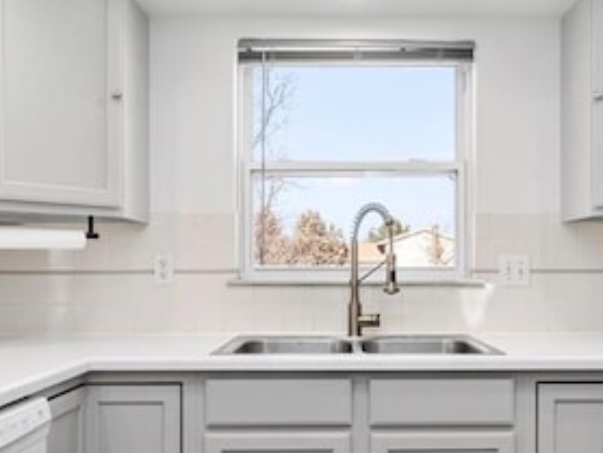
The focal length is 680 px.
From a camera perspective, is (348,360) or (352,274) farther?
(352,274)

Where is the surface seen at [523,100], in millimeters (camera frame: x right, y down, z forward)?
(848, -472, 2557)

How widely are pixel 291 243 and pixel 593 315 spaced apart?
1.18 metres

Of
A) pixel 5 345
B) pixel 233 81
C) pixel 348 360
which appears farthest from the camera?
pixel 233 81

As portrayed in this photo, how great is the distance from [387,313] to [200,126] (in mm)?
990

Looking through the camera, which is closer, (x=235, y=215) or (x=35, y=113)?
(x=35, y=113)

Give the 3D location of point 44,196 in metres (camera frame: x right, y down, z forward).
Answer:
(-0.76, -0.08, 2.10)

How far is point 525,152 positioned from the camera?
2545 millimetres

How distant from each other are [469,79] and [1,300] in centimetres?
194

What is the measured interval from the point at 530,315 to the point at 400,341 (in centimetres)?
52

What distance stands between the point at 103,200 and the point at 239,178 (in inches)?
22.8

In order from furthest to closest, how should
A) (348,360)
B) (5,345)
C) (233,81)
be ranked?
1. (233,81)
2. (5,345)
3. (348,360)

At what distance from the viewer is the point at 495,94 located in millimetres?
2564

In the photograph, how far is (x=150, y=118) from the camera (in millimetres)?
2623

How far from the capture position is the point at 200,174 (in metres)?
2.61

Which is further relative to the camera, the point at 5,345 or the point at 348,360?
the point at 5,345

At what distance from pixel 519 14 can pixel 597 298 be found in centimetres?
110

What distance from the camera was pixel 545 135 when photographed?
2.54 m

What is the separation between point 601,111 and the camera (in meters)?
2.20

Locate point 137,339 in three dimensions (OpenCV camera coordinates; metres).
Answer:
(-0.57, 0.40, 2.41)

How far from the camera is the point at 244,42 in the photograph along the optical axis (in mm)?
2643

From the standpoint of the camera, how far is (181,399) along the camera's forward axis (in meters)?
1.89

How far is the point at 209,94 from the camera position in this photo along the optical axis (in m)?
2.62
